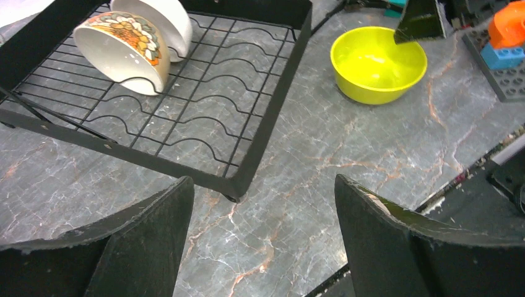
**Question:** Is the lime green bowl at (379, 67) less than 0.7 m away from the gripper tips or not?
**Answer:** Yep

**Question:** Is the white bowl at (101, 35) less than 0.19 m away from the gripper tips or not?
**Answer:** Nope

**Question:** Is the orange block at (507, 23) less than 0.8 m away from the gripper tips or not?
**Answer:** Yep

